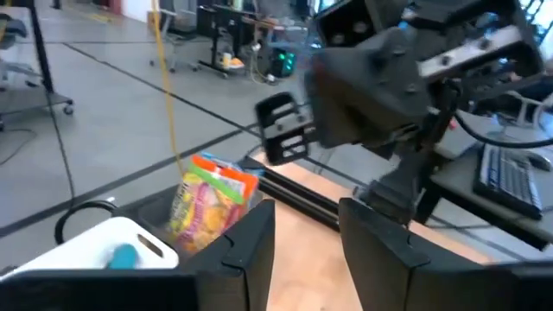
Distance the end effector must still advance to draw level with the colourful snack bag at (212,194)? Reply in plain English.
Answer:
In the gripper's forward direction, the gap from the tips to the colourful snack bag at (212,194) measures 0.320 m.
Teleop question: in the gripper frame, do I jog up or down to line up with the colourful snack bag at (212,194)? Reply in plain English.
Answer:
For pointing at the colourful snack bag at (212,194), the required vertical shift in the gripper's frame is down.
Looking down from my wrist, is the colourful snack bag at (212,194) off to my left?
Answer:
Yes
